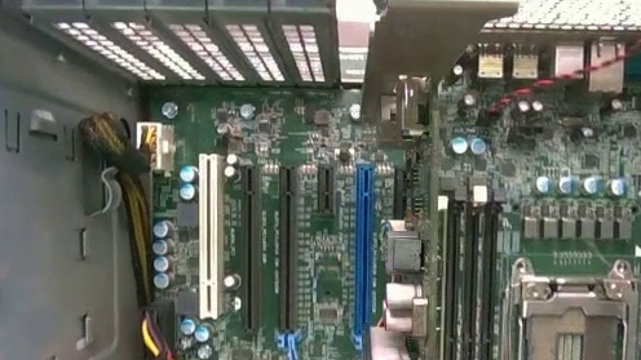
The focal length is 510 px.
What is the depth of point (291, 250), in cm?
27.4
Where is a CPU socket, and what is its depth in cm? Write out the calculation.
Pixel: (570, 359)
Edge pixels: (506, 345), (635, 348)
Apparent span = √((635 - 506)² + (348 - 345)²) = 129 px
Physical span ≈ 7.4 cm
Depth = focal length · physical span / apparent span = 510 · 7.4 / 129 = 29.3 cm
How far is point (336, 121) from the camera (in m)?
0.275
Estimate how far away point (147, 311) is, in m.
0.256
